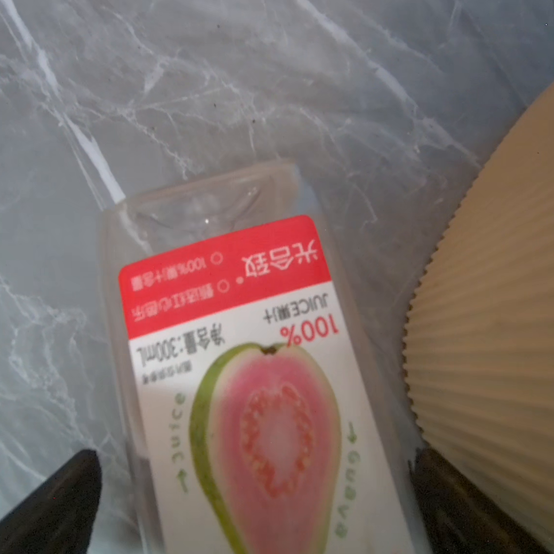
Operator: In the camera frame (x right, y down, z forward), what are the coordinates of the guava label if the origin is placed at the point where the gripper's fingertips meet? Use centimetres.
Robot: [0.5, -0.8, -2.4]
